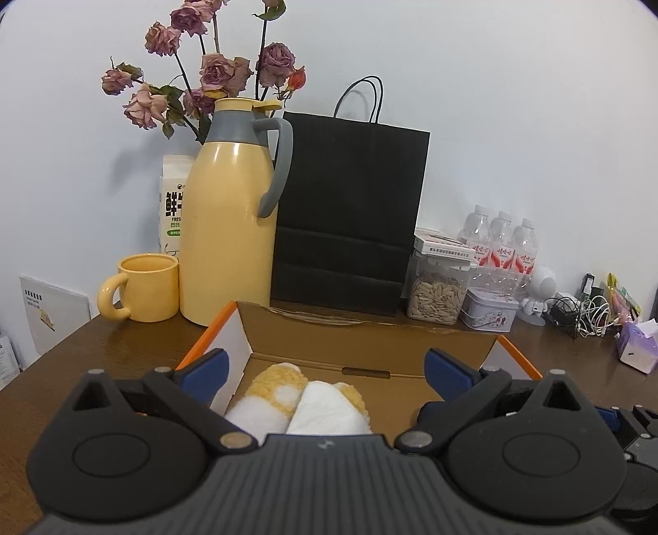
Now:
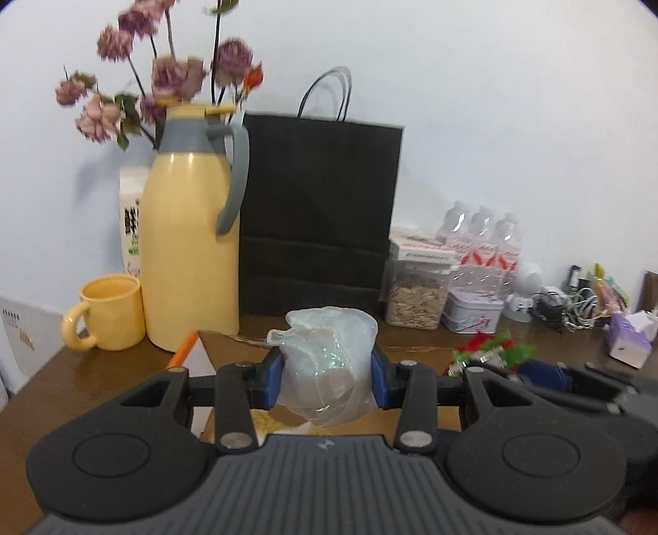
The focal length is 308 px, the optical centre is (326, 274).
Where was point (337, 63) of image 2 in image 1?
[369, 72]
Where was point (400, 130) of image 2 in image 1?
[427, 134]
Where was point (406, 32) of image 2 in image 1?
[433, 44]
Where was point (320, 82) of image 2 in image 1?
[354, 89]
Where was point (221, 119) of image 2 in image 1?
[265, 113]
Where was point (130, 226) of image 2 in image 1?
[170, 209]
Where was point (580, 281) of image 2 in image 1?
[593, 289]
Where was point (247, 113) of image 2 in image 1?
[287, 112]
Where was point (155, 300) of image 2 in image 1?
[192, 276]
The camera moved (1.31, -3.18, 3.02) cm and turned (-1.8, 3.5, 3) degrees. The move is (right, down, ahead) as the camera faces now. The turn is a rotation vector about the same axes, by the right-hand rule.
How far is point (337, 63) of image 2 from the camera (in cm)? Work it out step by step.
Same point in image 1: (369, 72)
Lens distortion: too large to triangulate
Depth: about 48.2 cm
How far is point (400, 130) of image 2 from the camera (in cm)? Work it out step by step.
Same point in image 1: (427, 134)
Lens distortion: too large to triangulate
Depth: about 41.6 cm
